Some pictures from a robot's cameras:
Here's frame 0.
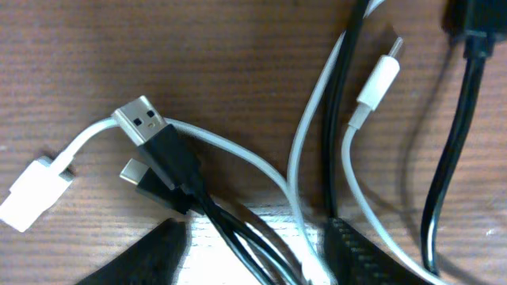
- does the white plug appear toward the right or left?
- left
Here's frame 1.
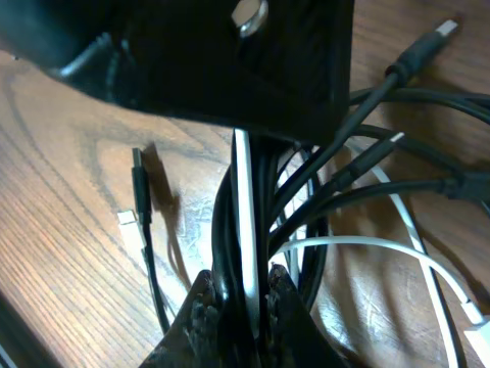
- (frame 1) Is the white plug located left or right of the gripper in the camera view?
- right
